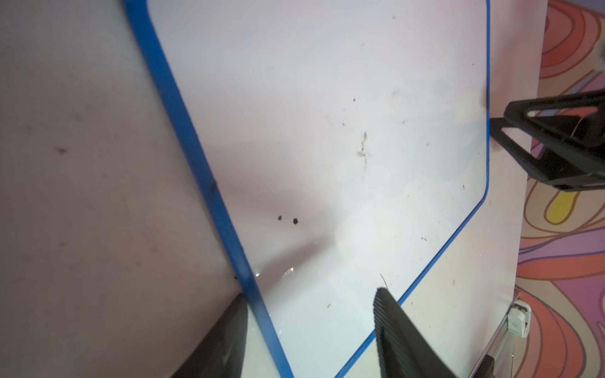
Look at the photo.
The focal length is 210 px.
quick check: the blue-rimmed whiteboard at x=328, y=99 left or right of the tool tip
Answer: right
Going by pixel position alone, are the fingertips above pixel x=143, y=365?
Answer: yes
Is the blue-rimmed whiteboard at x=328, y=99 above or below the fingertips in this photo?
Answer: above
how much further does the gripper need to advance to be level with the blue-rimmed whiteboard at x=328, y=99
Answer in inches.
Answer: roughly 2 inches
